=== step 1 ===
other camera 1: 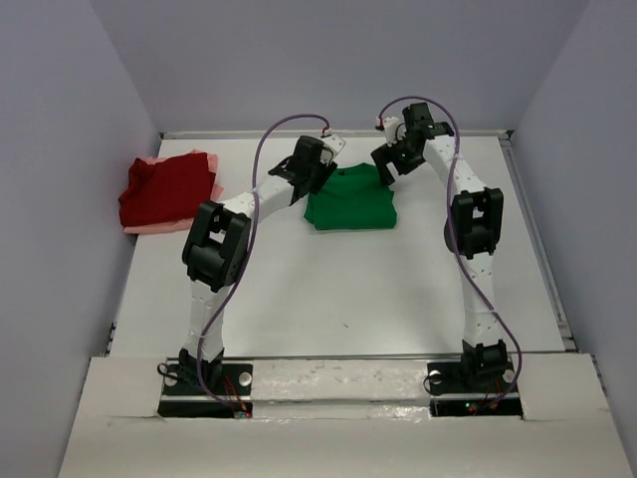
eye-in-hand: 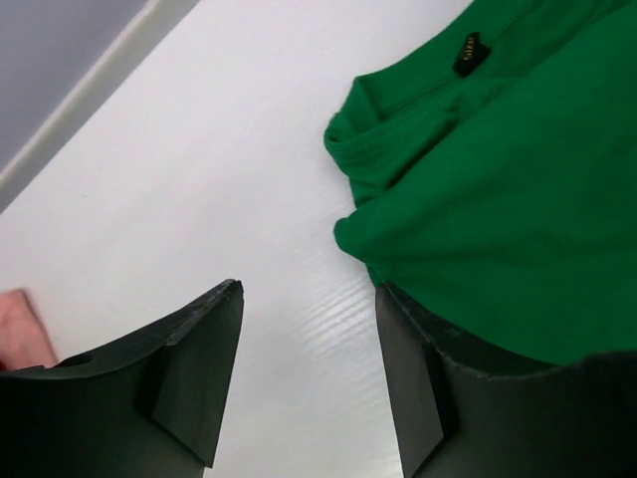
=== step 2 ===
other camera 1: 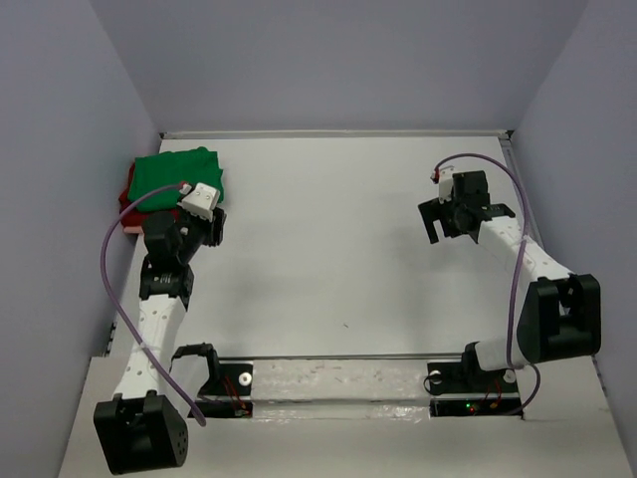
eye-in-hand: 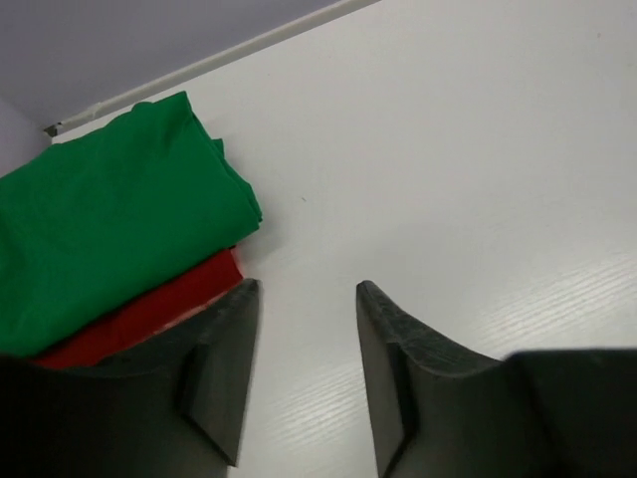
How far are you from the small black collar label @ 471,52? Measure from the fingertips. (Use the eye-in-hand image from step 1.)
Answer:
About 0.141 m.
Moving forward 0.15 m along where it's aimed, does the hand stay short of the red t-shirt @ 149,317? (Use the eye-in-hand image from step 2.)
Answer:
No.
